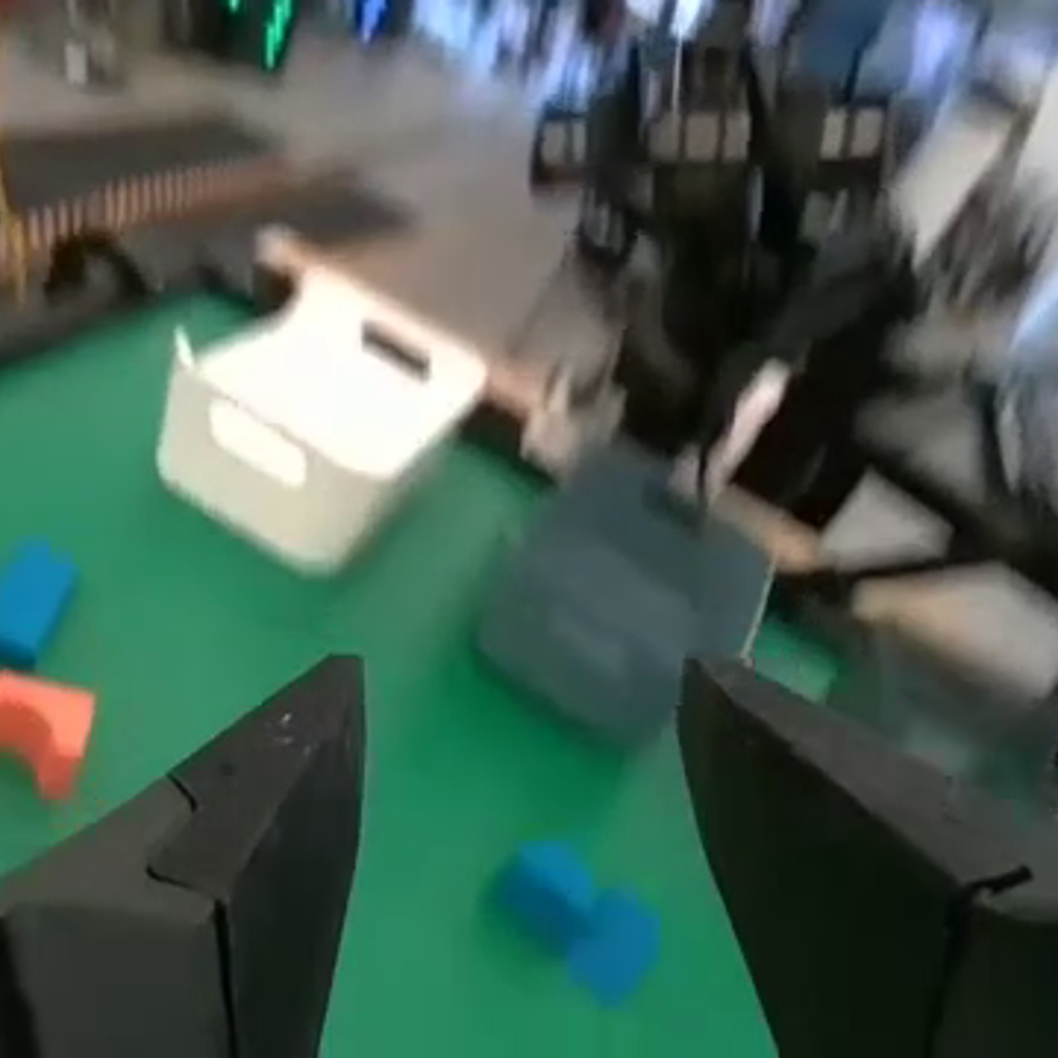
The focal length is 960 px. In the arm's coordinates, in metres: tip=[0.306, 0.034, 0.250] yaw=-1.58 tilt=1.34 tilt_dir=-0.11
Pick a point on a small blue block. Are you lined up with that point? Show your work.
Small blue block: pixel (612, 956)
Where the gripper would land, going straight down: below the picture
Offset right in the picture ~ 0.174 m
Offset up in the picture ~ 0.150 m
Picture right, in the arm's axes = (cos(yaw), sin(yaw)) = (cos(-1.58), sin(-1.58)) = (-0.009, -1.000)
Picture up, in the arm's axes = (-sin(yaw), cos(yaw)) = (1.000, -0.009)
Move = offset right * picture right + offset up * picture up = 0.174 * (-0.009, -1.000) + 0.150 * (1.000, -0.009) = (0.148, -0.175) m
New position = tip + move = (0.306, 0.034) + (0.148, -0.175) = (0.454, -0.141) m
Length of the move = sqrt(0.148**2 + (-0.175)**2) = 0.229 m
Lined up (within 0.02 m)? 0.229 >= 0.02, so no
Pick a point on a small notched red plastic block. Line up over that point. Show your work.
Small notched red plastic block: pixel (19, 715)
Where the gripper would land, going straight down: below the picture
Offset right in the picture ~ -0.084 m
Offset up in the picture ~ 0.175 m
Picture right, in the arm's axes = (cos(yaw), sin(yaw)) = (cos(-1.58), sin(-1.58)) = (-0.009, -1.000)
Picture up, in the arm's axes = (-sin(yaw), cos(yaw)) = (1.000, -0.009)
Move = offset right * picture right + offset up * picture up = -0.084 * (-0.009, -1.000) + 0.175 * (1.000, -0.009) = (0.176, 0.082) m
New position = tip + move = (0.306, 0.034) + (0.176, 0.082) = (0.482, 0.116) m
Length of the move = sqrt(0.176**2 + 0.082**2) = 0.194 m
Lined up to begin with (within 0.02 m)? 0.194 >= 0.02, so no
